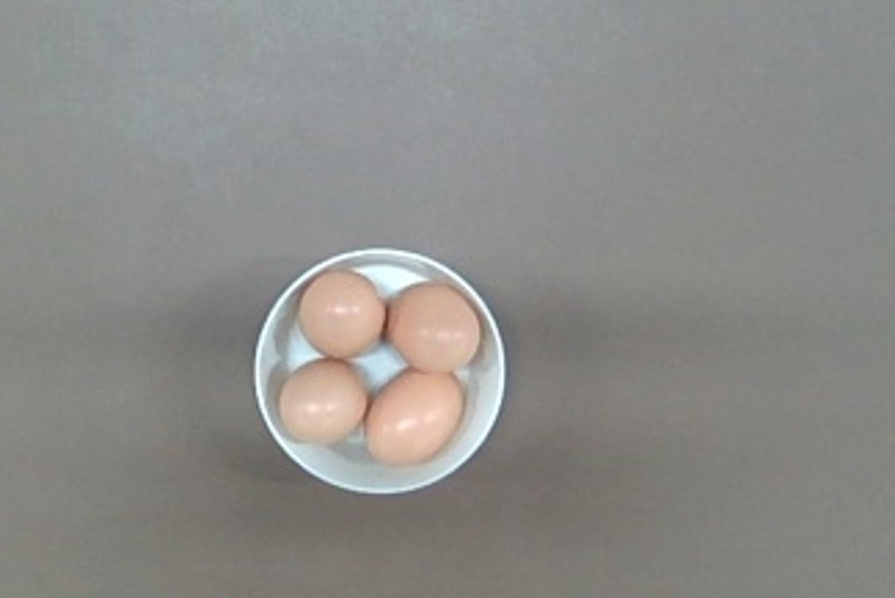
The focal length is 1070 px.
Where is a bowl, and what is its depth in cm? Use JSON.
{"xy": [340, 464], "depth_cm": 52.9}
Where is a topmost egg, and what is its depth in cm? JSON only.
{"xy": [340, 312], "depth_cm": 50.0}
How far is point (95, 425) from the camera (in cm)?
56.5
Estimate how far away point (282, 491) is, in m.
0.570
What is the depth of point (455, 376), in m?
0.526
